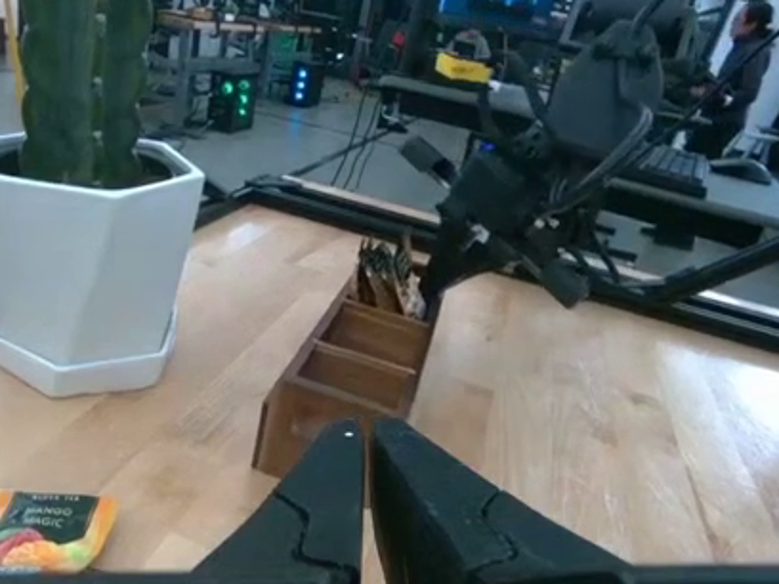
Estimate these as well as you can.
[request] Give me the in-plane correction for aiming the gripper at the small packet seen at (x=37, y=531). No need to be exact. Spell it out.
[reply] left fourteen centimetres; down thirteen centimetres
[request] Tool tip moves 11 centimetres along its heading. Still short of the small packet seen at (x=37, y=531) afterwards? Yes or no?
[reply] yes
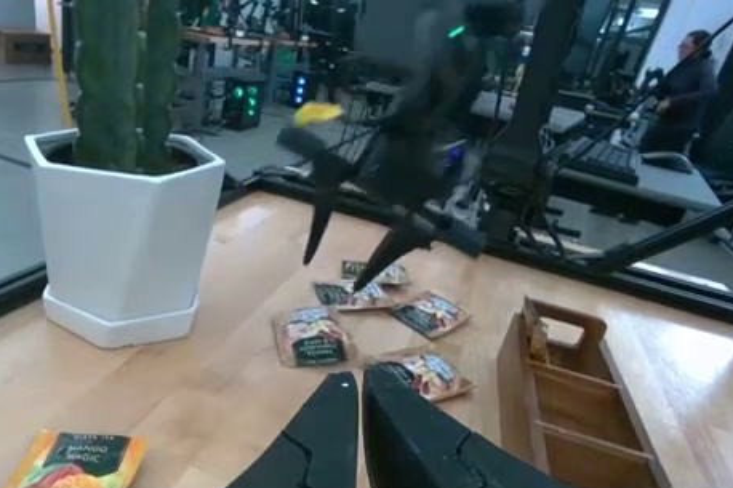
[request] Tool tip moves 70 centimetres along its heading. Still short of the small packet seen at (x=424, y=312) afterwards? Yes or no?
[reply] no
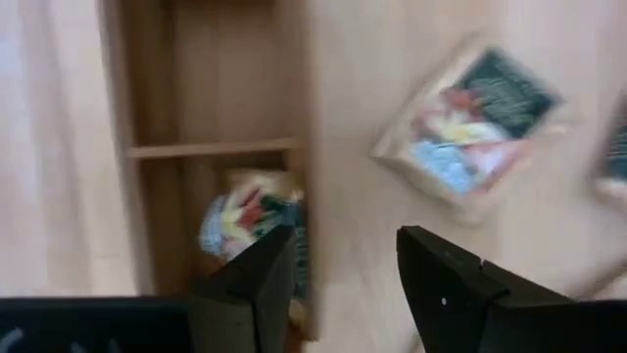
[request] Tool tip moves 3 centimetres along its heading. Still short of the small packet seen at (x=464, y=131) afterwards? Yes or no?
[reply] yes
